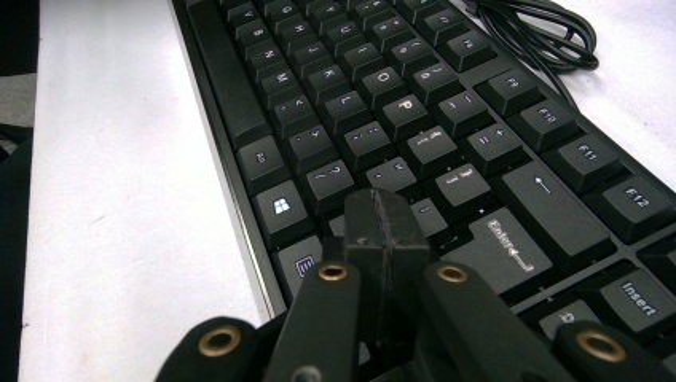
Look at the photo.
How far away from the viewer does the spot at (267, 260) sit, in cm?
11.6cm
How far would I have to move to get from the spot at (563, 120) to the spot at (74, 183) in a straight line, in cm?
21.1cm
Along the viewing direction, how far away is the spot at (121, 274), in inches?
5.4in
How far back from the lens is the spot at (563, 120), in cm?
12.0cm
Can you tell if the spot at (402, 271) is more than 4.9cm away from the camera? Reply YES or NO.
YES
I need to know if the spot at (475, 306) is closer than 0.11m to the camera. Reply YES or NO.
YES
